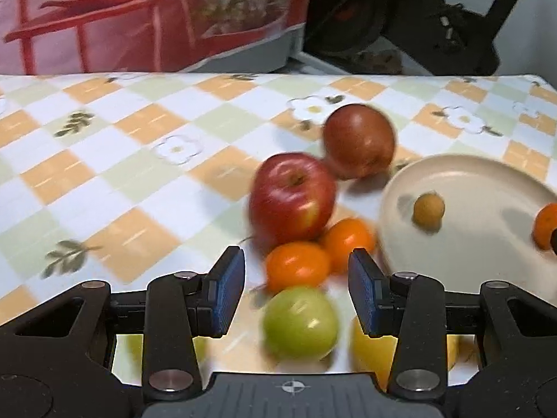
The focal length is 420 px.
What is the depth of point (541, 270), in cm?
29.2
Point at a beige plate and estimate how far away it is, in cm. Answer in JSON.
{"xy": [484, 240], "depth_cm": 31.5}
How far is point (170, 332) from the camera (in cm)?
7.7
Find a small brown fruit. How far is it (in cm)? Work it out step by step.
Location: (428, 213)
Edge pixels: (424, 230), (432, 192)
Apparent span = √((432 - 424)² + (230 - 192)²) = 39 px
Real span ≈ 3.1 cm
Depth = focal length · real span / apparent span = 420 · 3.1 / 39 = 33.4 cm
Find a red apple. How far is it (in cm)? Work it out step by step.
Location: (295, 190)
Edge pixels: (248, 209), (336, 186)
Apparent span = √((336 - 248)² + (209 - 186)²) = 91 px
Real span ≈ 6.1 cm
Depth = focal length · real span / apparent span = 420 · 6.1 / 91 = 28.2 cm
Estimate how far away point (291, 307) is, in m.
0.21
